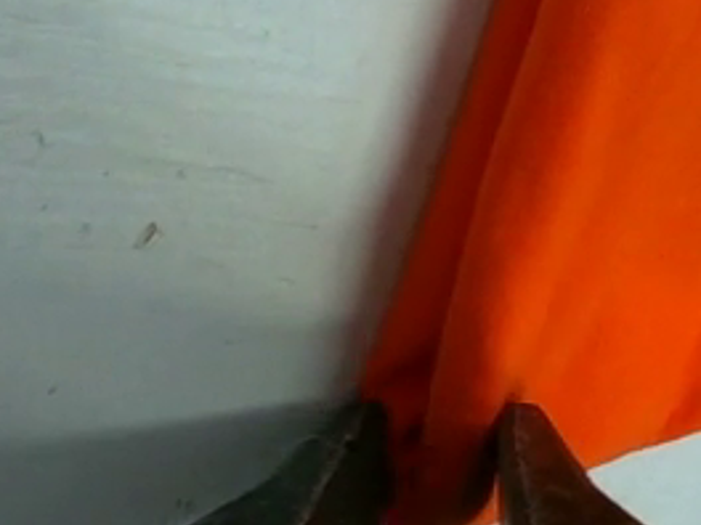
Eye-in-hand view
How far is the spot at column 558, row 160 from where the picture was taken? Answer in a sentence.
In camera coordinates, the spot at column 558, row 160 has a depth of 12.8 cm.
From the camera, how far is the spot at column 155, row 486? Answer in a sentence.
In camera coordinates, the spot at column 155, row 486 has a depth of 13.3 cm.
If you measured from the camera, would the spot at column 330, row 54 or the spot at column 545, row 356 be closer? Answer in a sentence.
In the comparison between the spot at column 330, row 54 and the spot at column 545, row 356, the closer to the camera is the spot at column 330, row 54.
From the camera, how far is the spot at column 572, row 35? Answer in a sentence.
In camera coordinates, the spot at column 572, row 35 has a depth of 12.1 cm.
Please tell me whether the spot at column 123, row 221 or the spot at column 495, row 343 is farther from the camera. Answer in a sentence.
Looking at the spot at column 123, row 221 and the spot at column 495, row 343, the one further back is the spot at column 495, row 343.
how far is it the spot at column 330, row 54 to the spot at column 495, row 343
Answer in a sentence.
The direct distance between the spot at column 330, row 54 and the spot at column 495, row 343 works out to 4.7 cm.
Based on this photo, what's the distance between the spot at column 155, row 486 and the spot at column 572, row 35? Answer in a sentence.
The vector from the spot at column 155, row 486 to the spot at column 572, row 35 has a length of 7.5 cm.
